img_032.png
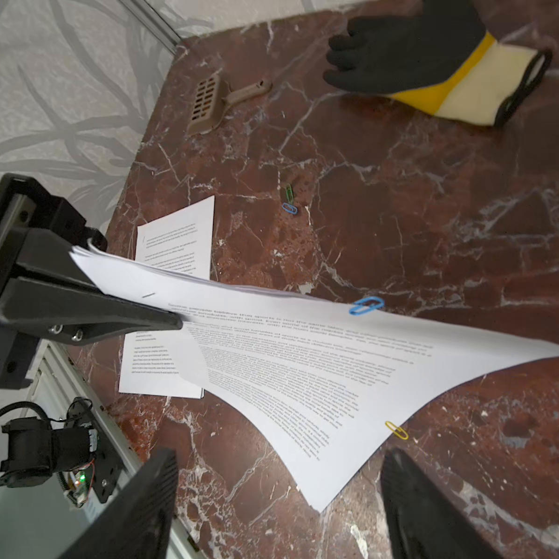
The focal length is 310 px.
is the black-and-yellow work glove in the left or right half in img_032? right
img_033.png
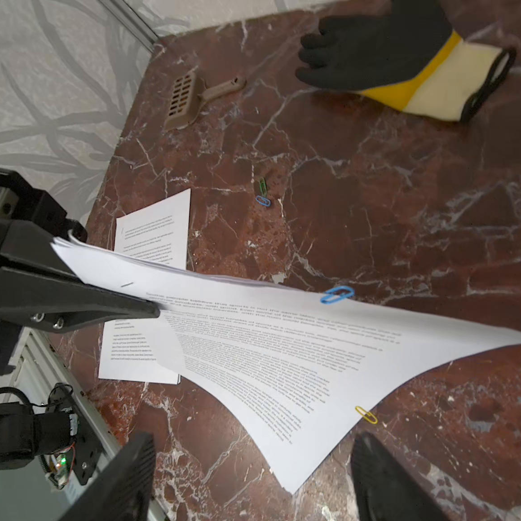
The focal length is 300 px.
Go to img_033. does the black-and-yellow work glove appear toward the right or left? right
